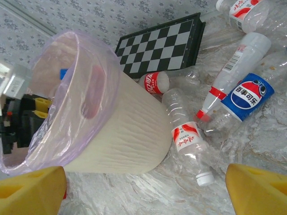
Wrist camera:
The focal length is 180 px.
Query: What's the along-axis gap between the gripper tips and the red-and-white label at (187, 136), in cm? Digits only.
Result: 22.7
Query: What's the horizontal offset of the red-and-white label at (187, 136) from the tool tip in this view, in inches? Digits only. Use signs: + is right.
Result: 3.5
